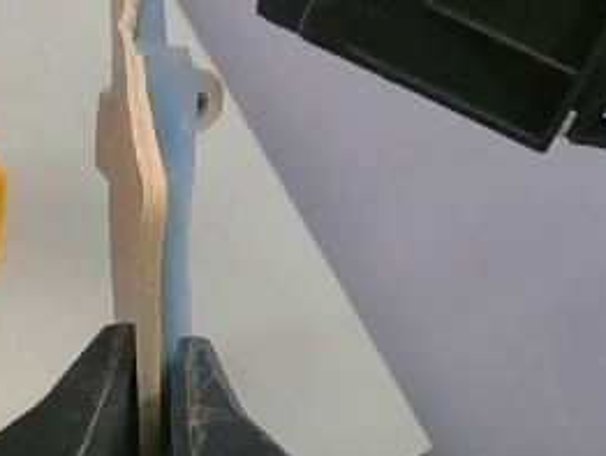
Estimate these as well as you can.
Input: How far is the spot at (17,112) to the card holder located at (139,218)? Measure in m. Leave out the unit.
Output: 0.615
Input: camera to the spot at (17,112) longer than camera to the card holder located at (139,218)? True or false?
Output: True
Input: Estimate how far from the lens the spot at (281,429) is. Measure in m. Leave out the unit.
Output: 0.733
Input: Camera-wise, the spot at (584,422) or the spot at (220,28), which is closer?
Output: spot at (584,422)
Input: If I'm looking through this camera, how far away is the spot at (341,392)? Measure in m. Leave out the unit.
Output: 0.820
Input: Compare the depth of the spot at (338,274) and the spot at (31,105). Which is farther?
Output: spot at (338,274)
